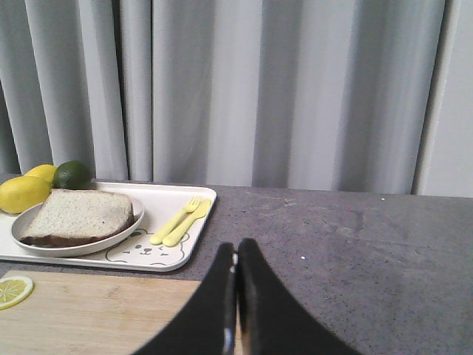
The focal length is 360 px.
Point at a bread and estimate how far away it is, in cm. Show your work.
Position in the image: (75, 217)
Edge pixels: (35, 216), (133, 220)
Size in pixels = sqrt((133 - 35)^2 + (220 - 216)^2) = 98 px
Real size ≈ 14.1 cm
Distance from the camera = focal length * real size / size in pixels = 360 * 14.1 / 98 = 51.8 cm
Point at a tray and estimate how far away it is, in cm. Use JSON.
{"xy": [161, 200], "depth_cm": 70.6}
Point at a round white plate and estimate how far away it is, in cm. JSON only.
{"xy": [22, 222], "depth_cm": 57.4}
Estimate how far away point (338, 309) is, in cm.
43.3
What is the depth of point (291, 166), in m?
0.806
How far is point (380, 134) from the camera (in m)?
0.742
